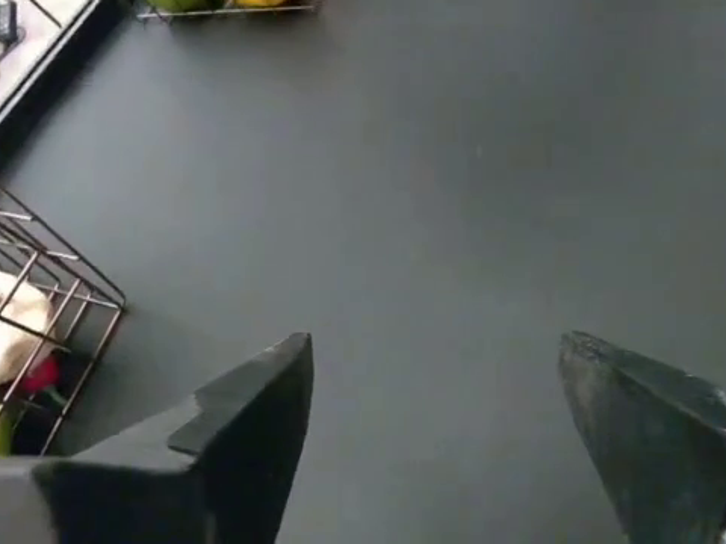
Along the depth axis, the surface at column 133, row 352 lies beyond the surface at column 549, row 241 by 3.4 cm.
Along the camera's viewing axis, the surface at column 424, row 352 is 20.3 cm out.
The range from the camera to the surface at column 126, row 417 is 22.9 cm.
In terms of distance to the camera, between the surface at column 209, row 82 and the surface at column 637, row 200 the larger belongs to the surface at column 209, row 82.
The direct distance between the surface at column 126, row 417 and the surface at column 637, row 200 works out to 25.1 cm.
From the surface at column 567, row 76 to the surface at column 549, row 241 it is 10.3 cm.
